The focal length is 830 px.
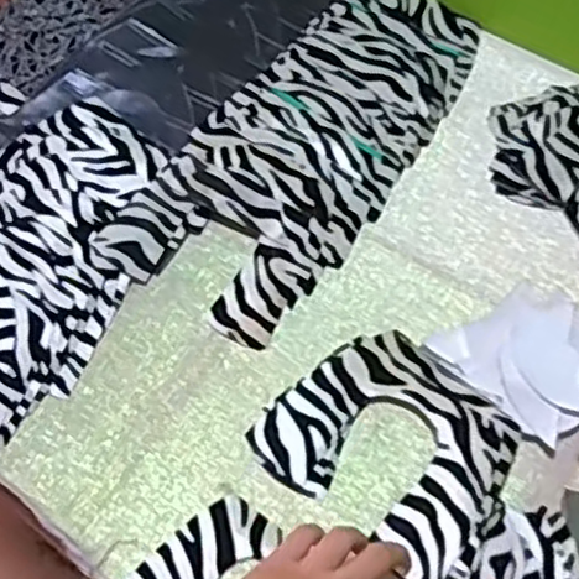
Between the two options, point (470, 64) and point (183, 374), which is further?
point (470, 64)

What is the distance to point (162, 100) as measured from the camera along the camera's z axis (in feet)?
2.368

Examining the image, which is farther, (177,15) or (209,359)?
(177,15)

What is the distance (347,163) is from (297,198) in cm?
5.9

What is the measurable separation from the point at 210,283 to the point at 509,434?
240 millimetres

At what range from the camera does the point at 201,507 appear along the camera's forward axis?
580 millimetres

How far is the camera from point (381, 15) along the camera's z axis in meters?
0.816

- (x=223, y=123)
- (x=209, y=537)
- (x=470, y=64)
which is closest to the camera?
(x=209, y=537)

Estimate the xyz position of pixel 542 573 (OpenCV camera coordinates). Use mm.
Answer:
(152, 173, 554)

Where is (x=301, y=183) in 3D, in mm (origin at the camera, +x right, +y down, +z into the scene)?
(8, -90, 701)

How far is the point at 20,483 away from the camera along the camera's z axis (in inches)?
22.66

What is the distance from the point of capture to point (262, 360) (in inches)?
25.04

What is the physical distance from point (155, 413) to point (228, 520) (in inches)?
3.65

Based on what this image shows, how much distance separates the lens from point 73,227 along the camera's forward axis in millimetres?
655

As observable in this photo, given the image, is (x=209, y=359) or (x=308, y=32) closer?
(x=209, y=359)

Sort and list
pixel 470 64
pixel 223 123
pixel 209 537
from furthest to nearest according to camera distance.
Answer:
pixel 470 64
pixel 223 123
pixel 209 537

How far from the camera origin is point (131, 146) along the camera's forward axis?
2.272 feet

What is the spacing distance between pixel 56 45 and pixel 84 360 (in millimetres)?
323

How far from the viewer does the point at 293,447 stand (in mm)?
601

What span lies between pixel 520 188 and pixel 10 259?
0.428 m

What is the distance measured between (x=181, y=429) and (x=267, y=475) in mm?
70

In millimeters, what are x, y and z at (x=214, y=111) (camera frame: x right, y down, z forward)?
(-67, -157, 722)

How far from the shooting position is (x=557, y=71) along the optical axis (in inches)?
31.33
